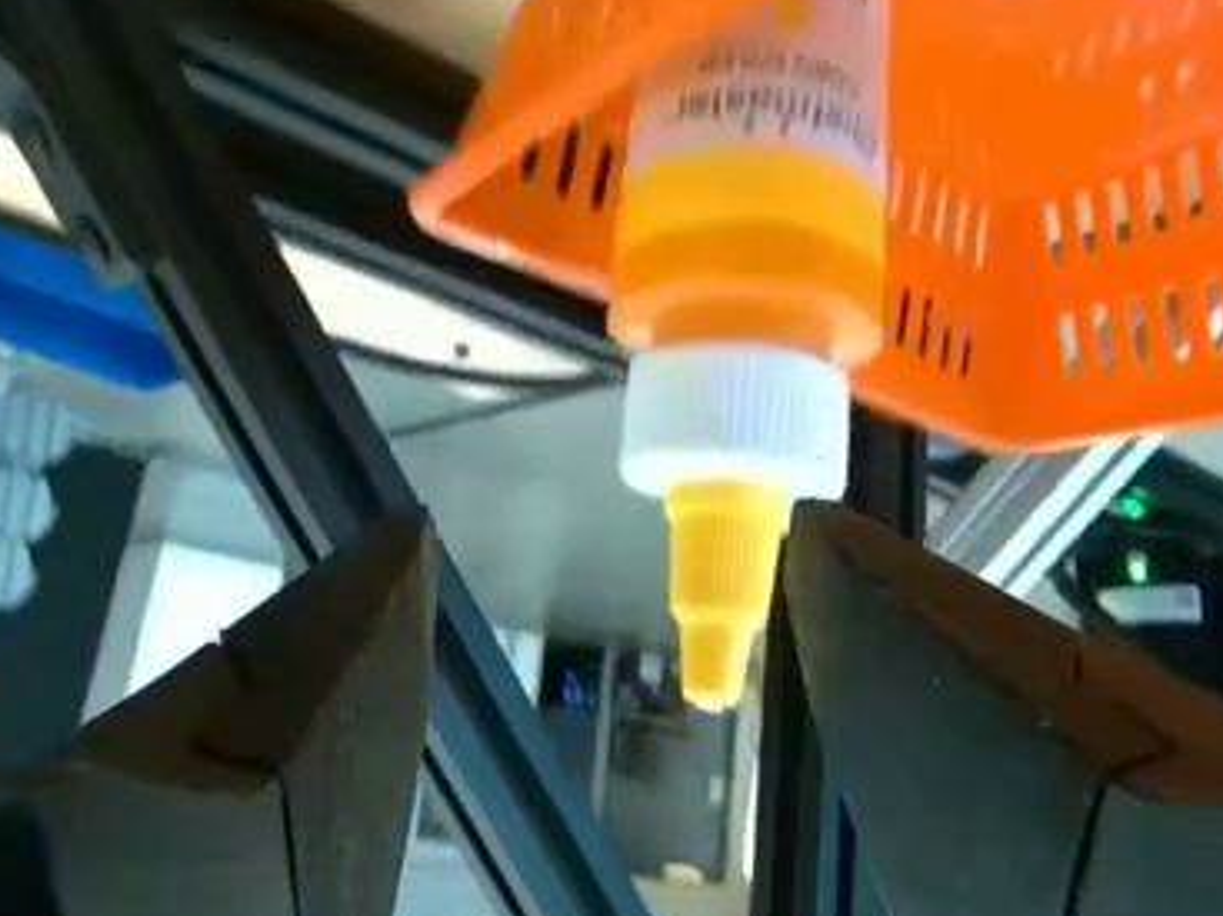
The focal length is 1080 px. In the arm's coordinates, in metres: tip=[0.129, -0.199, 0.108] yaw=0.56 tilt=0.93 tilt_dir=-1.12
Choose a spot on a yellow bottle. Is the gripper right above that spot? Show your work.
Yellow bottle: at (748, 241)
Where the gripper would land: (661, 23)
Error right in the image: about 0.015 m
Error up in the image: about -0.015 m
Image right, in the arm's axes = (cos(yaw), sin(yaw)) = (cos(0.56), sin(0.56)) = (0.847, 0.531)
Image up, in the arm's axes = (-sin(yaw), cos(yaw)) = (-0.531, 0.847)
Move = error right * image right + error up * image up = 0.015 * (0.847, 0.531) + (-0.015) * (-0.531, 0.847) = (0.021, -0.005) m
New position = tip + move = (0.129, -0.199) + (0.021, -0.005) = (0.150, -0.204) m
Length of the move = sqrt(0.021^2 + (-0.005)^2) = 0.022 m
Lined up (within 0.02 m)? 0.022 >= 0.02, so no
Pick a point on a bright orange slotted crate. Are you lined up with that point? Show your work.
Bright orange slotted crate: at (1164, 141)
Where the gripper would land: (661, 23)
Error right in the image: about 0.108 m
Error up in the image: about -0.082 m
Image right, in the arm's axes = (cos(yaw), sin(yaw)) = (cos(0.56), sin(0.56)) = (0.847, 0.531)
Image up, in the arm's axes = (-sin(yaw), cos(yaw)) = (-0.531, 0.847)
Move = error right * image right + error up * image up = 0.108 * (0.847, 0.531) + (-0.082) * (-0.531, 0.847) = (0.135, -0.012) m
New position = tip + move = (0.129, -0.199) + (0.135, -0.012) = (0.264, -0.211) m
Length of the move = sqrt(0.135^2 + (-0.012)^2) = 0.136 m
Lined up (within 0.02 m)? 0.136 >= 0.02, so no
